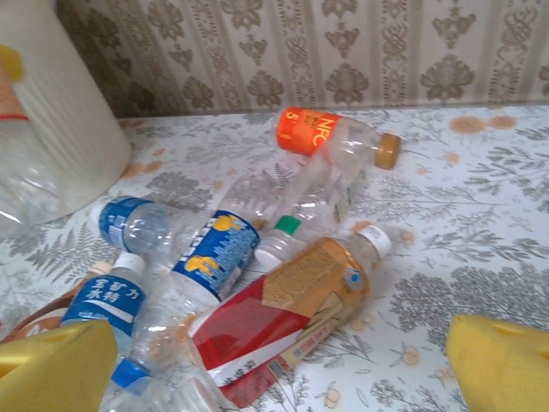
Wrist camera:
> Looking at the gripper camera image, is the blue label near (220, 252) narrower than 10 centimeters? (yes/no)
Yes.
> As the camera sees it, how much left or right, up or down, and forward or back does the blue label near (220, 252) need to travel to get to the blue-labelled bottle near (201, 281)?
1.4 centimeters to the left, 2.3 centimeters down, 1.6 centimeters back.
